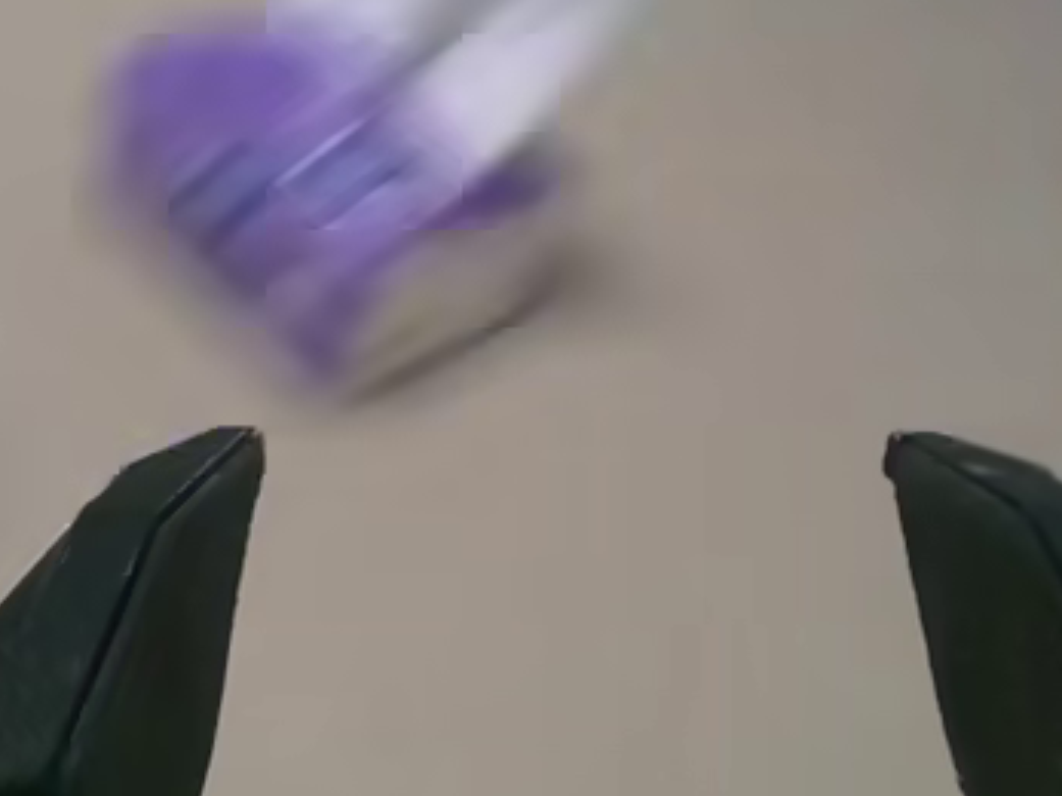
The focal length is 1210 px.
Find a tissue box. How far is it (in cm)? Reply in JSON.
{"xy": [273, 145], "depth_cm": 36.9}
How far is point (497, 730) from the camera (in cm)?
31.7
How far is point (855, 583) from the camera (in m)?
0.40
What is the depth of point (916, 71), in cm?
75.4
